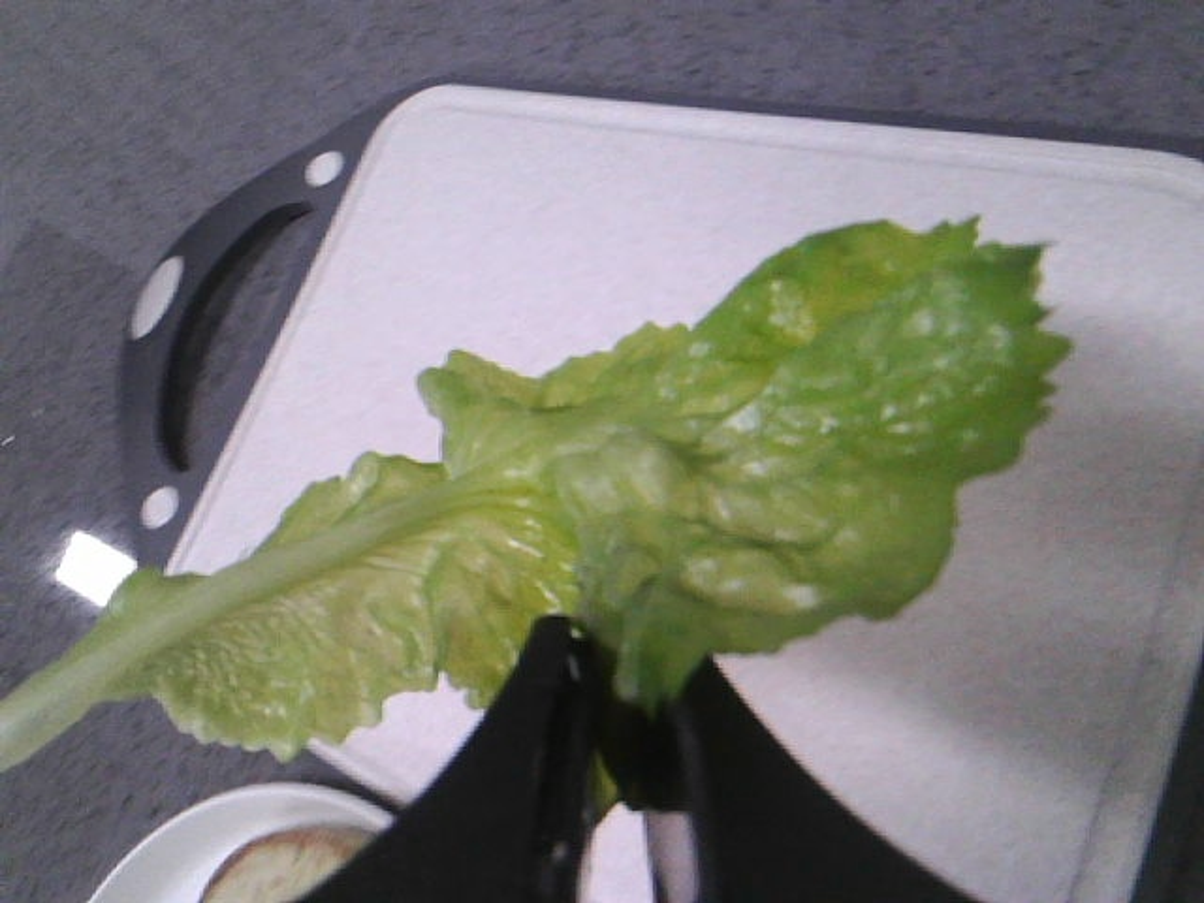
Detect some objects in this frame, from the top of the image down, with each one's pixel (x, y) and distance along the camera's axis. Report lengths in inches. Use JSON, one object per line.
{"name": "white cutting board", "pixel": [1013, 730], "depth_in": 8.1}
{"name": "white plate", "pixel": [174, 864], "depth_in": 11.1}
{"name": "brown bread slice", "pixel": [285, 866], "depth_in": 9.4}

